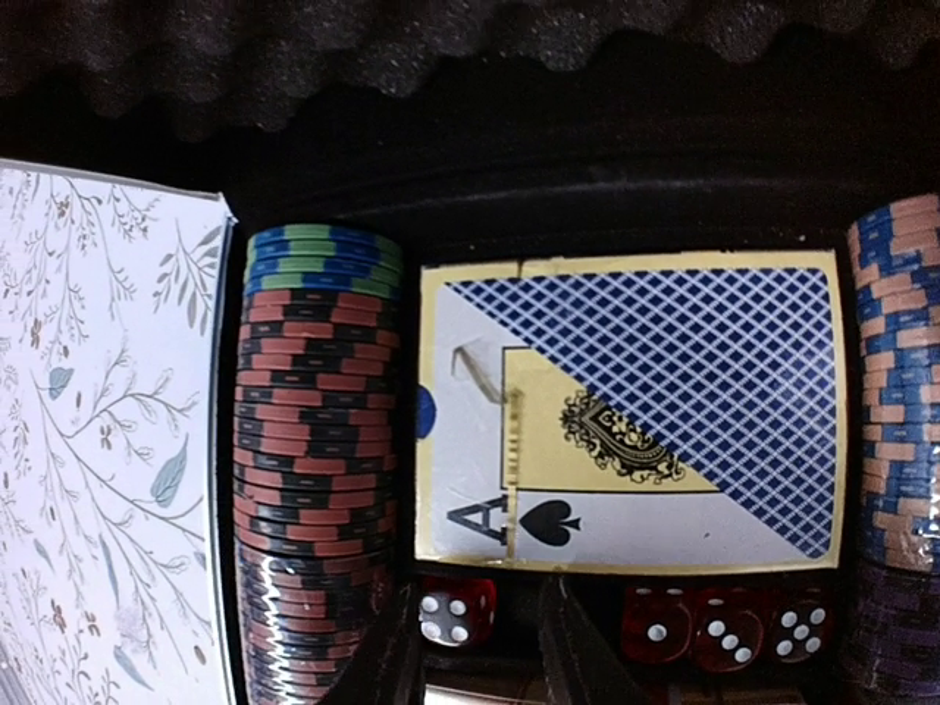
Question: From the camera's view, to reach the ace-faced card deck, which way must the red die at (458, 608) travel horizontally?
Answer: right

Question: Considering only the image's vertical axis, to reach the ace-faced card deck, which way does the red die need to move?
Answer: up

